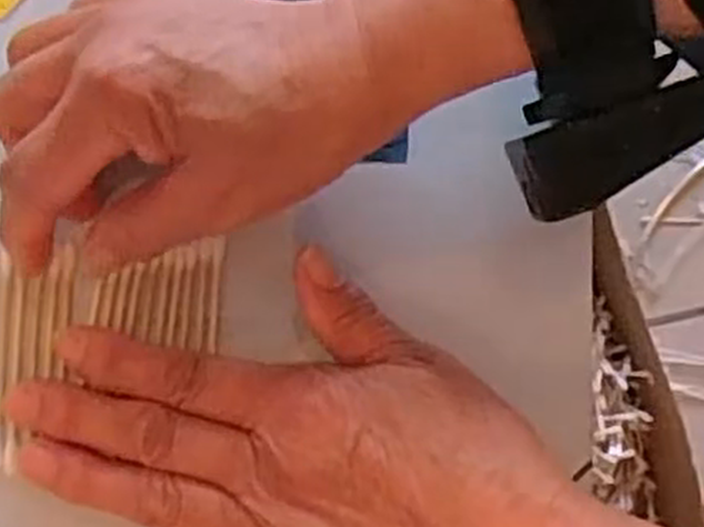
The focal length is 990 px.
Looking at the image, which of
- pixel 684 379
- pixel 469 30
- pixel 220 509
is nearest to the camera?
pixel 469 30

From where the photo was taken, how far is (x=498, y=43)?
271 mm

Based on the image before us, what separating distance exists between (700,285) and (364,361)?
0.572 meters

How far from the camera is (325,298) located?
0.315 metres

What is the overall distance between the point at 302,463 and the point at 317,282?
0.057 metres

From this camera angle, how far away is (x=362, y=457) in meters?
0.288

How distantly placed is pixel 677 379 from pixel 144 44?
625mm

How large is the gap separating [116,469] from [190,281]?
64 mm

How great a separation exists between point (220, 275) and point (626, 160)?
13.5 cm

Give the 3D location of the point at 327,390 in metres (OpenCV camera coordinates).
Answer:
(-0.007, 0.038, 0.295)

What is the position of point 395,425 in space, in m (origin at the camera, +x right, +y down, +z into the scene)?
(0.012, 0.047, 0.290)

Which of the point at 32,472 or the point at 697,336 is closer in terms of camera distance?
the point at 32,472

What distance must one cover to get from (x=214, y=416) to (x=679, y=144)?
0.163 meters

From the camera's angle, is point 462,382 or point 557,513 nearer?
point 557,513

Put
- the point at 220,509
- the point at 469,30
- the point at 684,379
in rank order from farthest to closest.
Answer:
1. the point at 684,379
2. the point at 220,509
3. the point at 469,30

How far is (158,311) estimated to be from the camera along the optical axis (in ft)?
1.071

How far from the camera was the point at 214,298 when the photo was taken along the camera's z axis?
33.1 cm

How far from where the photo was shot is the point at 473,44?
271 millimetres

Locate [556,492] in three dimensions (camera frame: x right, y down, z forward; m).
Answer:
(0.056, 0.063, 0.278)

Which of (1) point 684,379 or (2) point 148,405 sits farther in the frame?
(1) point 684,379

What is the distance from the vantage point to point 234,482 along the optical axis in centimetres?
30.0

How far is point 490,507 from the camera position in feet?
0.903

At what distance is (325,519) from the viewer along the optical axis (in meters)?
0.291
